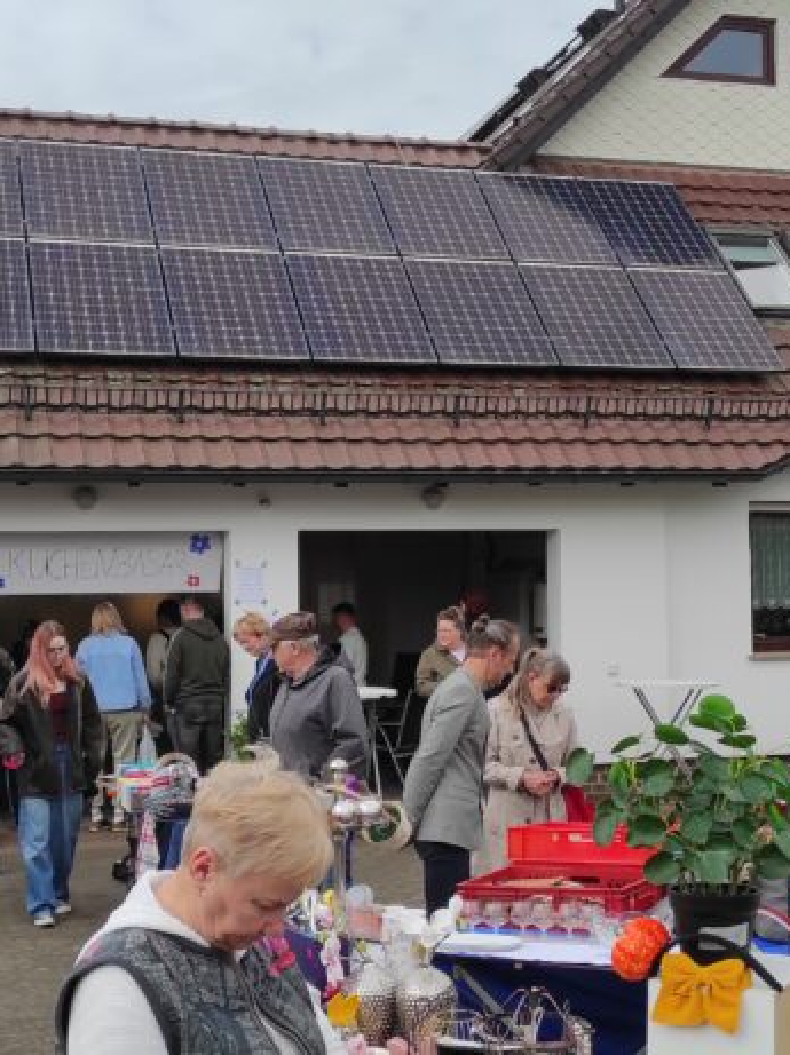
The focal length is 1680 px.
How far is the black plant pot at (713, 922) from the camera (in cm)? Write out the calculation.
Edge pixels: (667, 901), (759, 901)
Physical size ≈ 26.4 cm
Apparent size = 759 - 667 = 92 px
Depth = focal length * physical size / apparent size = 1680 * 26.4 / 92 = 482.1 cm
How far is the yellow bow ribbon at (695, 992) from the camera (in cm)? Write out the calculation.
Edge pixels: (658, 975), (750, 986)
Physical size ≈ 24.6 cm
Apparent size = sqrt((750 - 658)^2 + (986 - 975)^2) = 93 px
Depth = focal length * physical size / apparent size = 1680 * 24.6 / 93 = 444.4 cm
